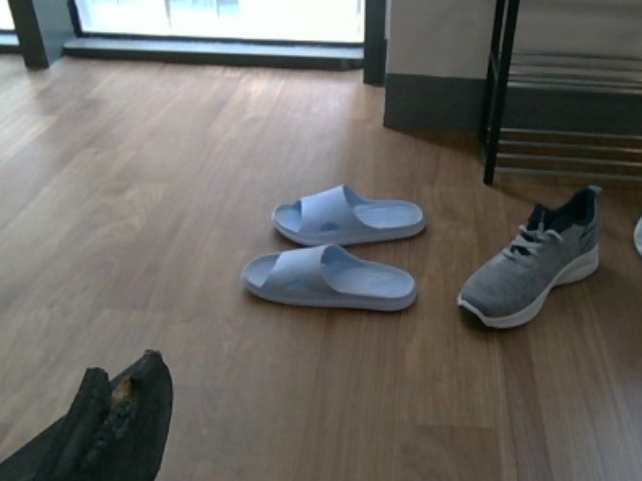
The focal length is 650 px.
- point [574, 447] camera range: 686 mm
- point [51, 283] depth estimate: 953 mm
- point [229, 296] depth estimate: 918 mm
